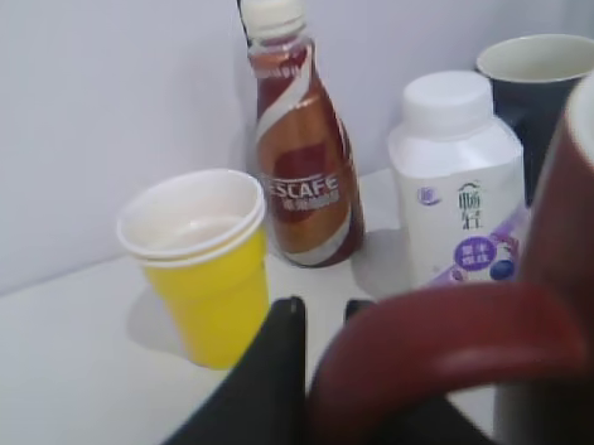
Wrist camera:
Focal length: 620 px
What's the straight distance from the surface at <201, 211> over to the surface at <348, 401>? 10.5 inches
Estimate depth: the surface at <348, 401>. 2.9 inches
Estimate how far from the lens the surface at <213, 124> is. 15.9 inches
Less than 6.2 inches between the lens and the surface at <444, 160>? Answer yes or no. no
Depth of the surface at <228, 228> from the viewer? 12.8 inches
